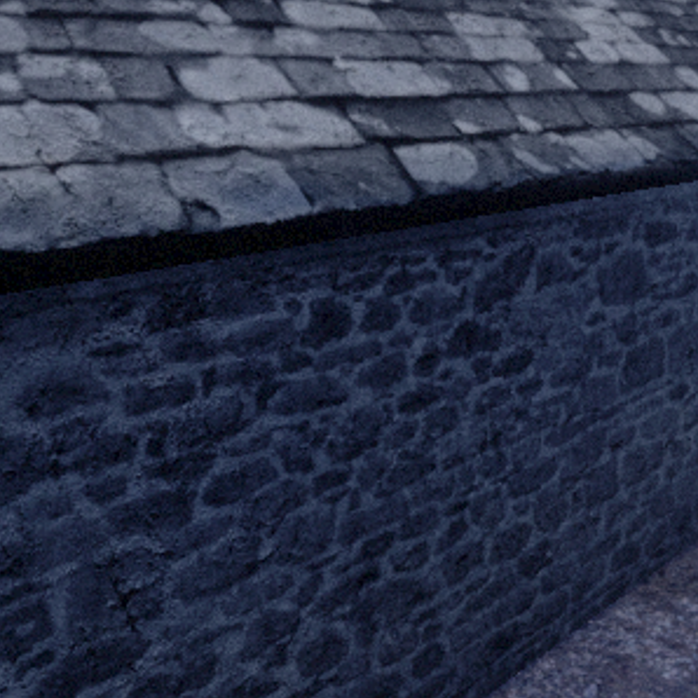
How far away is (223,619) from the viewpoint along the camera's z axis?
11.2ft

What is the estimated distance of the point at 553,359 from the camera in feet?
14.0

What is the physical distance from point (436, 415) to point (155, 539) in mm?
1389

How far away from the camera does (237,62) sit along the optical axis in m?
3.49

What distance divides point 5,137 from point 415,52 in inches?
85.9

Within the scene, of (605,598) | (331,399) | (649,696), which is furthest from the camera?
(605,598)

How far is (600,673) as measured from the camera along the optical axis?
441 cm

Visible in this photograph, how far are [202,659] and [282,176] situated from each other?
6.54 feet

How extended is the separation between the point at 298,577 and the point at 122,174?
189 cm

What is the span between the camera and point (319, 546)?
3615mm

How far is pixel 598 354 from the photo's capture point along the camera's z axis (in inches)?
176

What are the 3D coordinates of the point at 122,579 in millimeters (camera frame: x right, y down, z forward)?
(-801, 835, 3162)

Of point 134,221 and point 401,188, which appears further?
point 401,188

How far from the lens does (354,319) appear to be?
348 cm

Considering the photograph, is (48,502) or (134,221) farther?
(48,502)

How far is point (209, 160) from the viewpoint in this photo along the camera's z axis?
303cm

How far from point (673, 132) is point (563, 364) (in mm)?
1753

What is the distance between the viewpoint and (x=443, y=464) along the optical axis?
155 inches

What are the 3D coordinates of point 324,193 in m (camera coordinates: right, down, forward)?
(-0.09, -0.65, 3.10)

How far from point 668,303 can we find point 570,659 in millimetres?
2307

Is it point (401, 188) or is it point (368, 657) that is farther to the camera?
point (368, 657)

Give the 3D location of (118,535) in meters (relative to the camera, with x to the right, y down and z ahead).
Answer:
(-0.81, 0.66, 3.12)

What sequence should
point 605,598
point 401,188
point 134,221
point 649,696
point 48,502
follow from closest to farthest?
point 134,221 < point 48,502 < point 401,188 < point 649,696 < point 605,598
